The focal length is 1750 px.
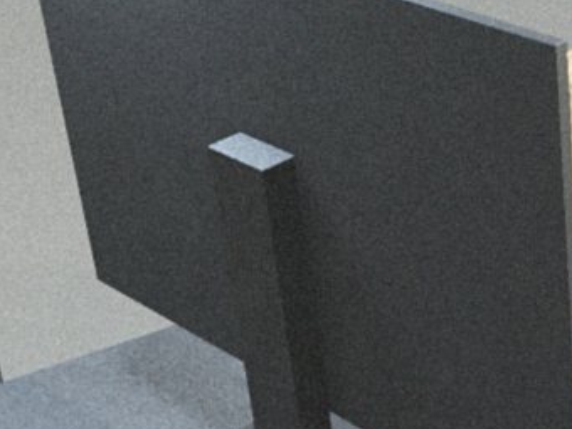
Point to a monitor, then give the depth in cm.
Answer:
[333,239], 107.7 cm

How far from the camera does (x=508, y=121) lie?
2.955 feet

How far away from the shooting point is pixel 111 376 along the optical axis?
4.634ft

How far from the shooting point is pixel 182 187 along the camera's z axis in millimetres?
1204

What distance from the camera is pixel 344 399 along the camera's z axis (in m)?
1.141

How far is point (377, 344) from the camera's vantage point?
1.082 meters

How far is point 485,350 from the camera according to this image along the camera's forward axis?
3.260ft

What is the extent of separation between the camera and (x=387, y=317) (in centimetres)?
106.2
